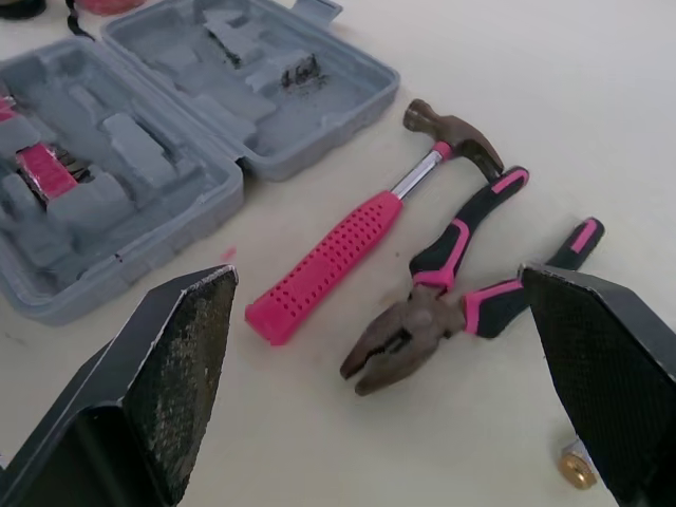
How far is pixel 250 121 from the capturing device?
0.261 metres

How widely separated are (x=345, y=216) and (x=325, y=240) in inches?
1.08

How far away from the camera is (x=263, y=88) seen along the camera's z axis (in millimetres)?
278

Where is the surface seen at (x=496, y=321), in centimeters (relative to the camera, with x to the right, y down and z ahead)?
(7.1, 3.1, 19.0)

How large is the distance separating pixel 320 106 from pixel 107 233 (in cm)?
15.6

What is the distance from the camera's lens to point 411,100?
0.972 ft

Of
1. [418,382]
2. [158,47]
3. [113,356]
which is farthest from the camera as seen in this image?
[158,47]

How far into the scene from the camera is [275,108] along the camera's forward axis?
27.4 centimetres

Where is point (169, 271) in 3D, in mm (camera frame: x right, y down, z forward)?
(-85, 9, 207)

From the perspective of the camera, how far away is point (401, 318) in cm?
18.8

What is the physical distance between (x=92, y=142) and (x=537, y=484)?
284mm

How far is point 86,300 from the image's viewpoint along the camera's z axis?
0.185m

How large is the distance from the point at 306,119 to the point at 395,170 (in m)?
0.068

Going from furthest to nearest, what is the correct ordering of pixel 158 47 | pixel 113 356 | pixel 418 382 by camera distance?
pixel 158 47, pixel 418 382, pixel 113 356

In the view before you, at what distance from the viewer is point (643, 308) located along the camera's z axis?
70mm

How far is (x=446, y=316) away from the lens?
0.188 metres

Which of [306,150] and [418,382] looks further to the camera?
[306,150]

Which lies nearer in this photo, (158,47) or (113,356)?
(113,356)

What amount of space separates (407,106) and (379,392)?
0.660 feet

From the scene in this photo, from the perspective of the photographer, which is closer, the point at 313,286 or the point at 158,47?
the point at 313,286

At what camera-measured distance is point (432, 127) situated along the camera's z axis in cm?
26.1

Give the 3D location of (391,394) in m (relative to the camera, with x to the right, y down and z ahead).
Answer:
(0.022, 0.060, 0.179)
